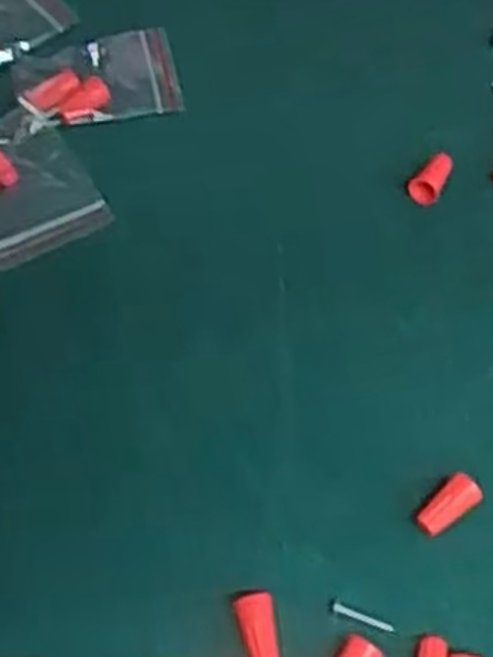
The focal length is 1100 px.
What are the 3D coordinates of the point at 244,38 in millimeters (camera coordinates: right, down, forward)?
(-1, -139, 533)

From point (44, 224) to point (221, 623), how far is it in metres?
0.181

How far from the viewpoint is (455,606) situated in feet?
1.151

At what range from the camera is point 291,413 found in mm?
402

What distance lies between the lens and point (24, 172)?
1.507ft

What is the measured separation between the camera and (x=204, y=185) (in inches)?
18.18

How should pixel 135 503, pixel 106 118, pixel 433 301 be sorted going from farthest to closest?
1. pixel 106 118
2. pixel 433 301
3. pixel 135 503

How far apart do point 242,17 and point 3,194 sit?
6.65 inches

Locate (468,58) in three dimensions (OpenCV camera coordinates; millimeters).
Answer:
(100, -123, 503)

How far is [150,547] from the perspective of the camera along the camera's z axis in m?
0.372

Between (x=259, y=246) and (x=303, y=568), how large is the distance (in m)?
0.141

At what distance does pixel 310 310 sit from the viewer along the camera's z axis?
427 mm

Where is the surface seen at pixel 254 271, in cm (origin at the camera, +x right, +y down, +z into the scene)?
(0.3, -2.3, 44.1)

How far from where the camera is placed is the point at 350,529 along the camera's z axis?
1.213 feet

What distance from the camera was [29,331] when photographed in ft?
1.398

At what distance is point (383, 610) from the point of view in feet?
1.150

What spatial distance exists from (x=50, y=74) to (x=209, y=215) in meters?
0.102

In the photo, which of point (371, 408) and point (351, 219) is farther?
point (351, 219)

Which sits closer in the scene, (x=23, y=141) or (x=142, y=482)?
(x=142, y=482)

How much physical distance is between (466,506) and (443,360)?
0.215ft

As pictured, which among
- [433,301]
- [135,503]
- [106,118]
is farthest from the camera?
[106,118]

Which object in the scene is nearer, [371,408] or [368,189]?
[371,408]

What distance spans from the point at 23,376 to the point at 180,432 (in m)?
0.065
